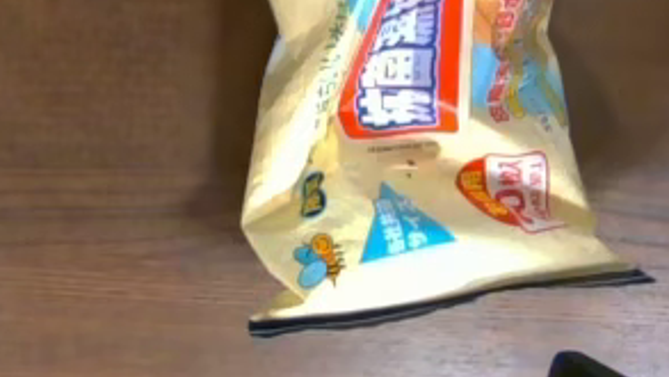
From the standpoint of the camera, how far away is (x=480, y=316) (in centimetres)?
33.1

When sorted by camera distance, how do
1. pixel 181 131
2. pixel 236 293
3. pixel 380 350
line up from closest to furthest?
pixel 181 131, pixel 236 293, pixel 380 350

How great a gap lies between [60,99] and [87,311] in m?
0.086

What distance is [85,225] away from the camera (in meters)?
0.277

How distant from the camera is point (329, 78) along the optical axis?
0.820 feet

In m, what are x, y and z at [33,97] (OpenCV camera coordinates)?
(-0.111, -0.033, 0.258)

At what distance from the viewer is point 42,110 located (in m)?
0.261

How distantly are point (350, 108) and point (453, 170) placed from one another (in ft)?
0.144

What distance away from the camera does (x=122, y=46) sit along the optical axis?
0.262 meters

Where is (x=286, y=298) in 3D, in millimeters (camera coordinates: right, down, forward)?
(-18, 38, 262)

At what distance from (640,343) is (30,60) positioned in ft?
0.923

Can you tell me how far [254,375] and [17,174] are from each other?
0.419 ft

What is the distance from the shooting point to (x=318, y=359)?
318 mm

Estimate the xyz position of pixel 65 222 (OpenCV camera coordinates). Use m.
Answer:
(-0.104, 0.014, 0.275)

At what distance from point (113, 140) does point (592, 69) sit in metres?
0.189

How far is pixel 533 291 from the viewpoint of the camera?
333mm

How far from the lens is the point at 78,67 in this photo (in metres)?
0.260

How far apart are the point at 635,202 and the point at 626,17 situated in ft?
0.250

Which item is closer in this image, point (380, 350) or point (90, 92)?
point (90, 92)

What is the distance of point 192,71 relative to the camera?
0.272m

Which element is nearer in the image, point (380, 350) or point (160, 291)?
point (160, 291)

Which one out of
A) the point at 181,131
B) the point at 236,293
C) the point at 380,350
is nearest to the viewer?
the point at 181,131
